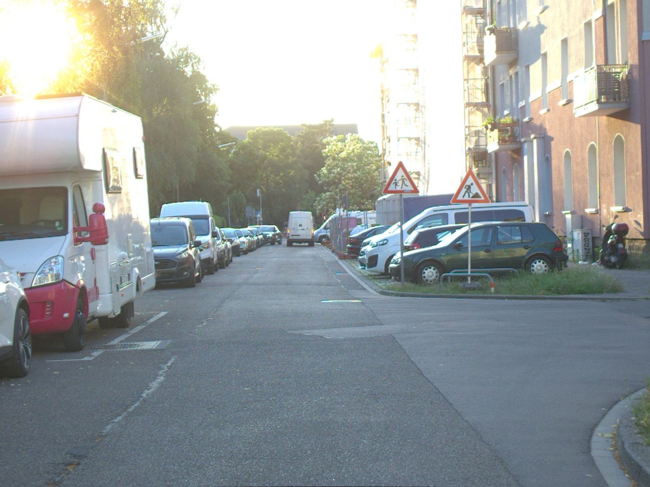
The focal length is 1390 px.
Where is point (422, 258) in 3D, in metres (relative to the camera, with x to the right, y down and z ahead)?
(2.22, 0.34, 31.81)

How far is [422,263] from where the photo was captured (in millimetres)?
31704

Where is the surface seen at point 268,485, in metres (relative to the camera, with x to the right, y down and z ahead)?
(-0.33, 1.42, 8.18)

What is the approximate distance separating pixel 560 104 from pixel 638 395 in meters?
37.2

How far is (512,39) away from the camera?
53.6 meters

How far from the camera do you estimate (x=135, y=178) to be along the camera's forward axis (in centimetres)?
2009

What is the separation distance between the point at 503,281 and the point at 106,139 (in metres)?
14.9

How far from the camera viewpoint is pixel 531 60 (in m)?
53.9

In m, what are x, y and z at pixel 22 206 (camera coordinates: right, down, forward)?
(-4.37, -0.53, 20.09)

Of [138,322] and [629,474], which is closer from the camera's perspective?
[629,474]

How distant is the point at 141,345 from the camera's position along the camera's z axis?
18.1m

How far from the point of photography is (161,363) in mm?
15545

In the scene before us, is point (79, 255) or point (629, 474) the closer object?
point (629, 474)

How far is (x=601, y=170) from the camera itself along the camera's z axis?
41.5 meters

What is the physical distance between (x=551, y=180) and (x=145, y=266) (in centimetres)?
3021

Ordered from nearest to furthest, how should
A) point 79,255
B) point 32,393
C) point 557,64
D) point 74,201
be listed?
point 32,393
point 79,255
point 74,201
point 557,64

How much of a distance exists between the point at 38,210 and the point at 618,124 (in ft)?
77.2

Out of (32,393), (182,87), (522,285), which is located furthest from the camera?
(182,87)

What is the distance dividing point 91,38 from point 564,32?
2128 cm

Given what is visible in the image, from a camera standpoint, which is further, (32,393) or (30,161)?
(30,161)

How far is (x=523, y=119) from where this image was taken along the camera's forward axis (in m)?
56.3

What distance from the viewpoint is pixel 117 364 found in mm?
15569

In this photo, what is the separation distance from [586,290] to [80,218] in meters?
12.9
